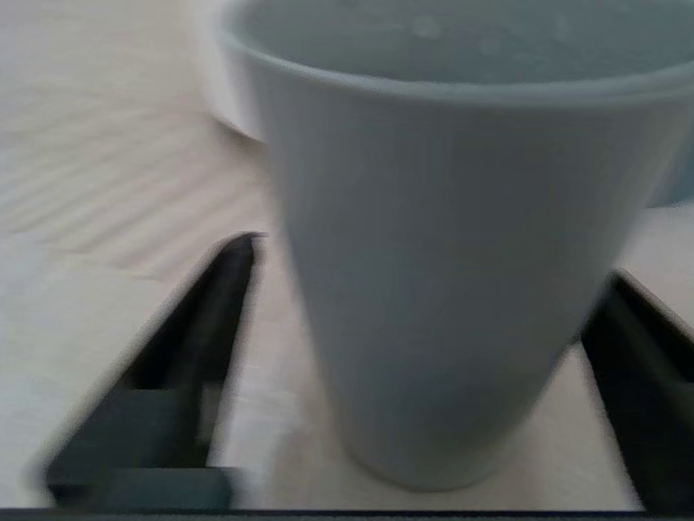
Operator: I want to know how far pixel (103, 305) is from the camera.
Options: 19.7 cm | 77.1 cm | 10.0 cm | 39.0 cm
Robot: 19.7 cm
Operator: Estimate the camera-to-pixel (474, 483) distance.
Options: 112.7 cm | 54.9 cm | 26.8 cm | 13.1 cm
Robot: 13.1 cm
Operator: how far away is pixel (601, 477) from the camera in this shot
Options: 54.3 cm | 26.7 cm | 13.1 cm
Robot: 13.1 cm
